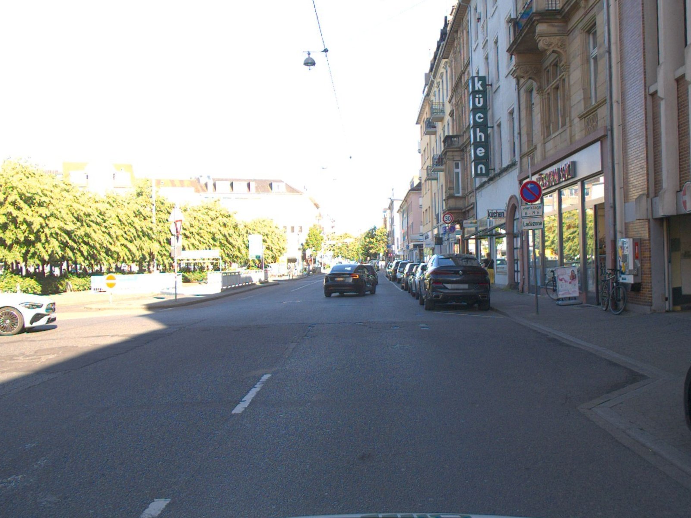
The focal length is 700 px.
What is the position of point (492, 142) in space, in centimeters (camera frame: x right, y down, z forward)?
(738, -556, 3454)

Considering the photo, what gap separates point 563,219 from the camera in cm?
2318

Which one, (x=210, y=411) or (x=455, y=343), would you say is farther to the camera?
(x=455, y=343)

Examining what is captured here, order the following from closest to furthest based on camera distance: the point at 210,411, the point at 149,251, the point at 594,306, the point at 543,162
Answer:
the point at 210,411, the point at 594,306, the point at 543,162, the point at 149,251

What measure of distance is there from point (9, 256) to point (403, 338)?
98.7 ft

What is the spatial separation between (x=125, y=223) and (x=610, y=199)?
4540 cm

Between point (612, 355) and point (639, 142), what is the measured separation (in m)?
7.35

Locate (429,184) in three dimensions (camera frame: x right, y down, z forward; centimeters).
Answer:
(856, -723, 7011)

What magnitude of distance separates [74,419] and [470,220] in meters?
34.0

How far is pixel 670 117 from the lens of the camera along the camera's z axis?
1448 cm

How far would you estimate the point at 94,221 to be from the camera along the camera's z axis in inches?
1966

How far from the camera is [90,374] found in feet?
34.9

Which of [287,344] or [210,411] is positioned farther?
[287,344]

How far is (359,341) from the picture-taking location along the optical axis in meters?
13.3

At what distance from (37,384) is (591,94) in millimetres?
16608

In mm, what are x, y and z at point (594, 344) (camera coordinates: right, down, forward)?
(4371, 1425, 12054)

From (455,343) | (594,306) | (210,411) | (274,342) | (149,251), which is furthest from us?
(149,251)

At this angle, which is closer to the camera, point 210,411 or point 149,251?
point 210,411

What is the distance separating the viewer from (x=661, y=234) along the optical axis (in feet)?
51.7

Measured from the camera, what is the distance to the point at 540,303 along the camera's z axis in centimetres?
2209

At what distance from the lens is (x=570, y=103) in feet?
70.4

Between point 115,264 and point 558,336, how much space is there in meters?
47.7

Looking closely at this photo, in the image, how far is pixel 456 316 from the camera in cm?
1904
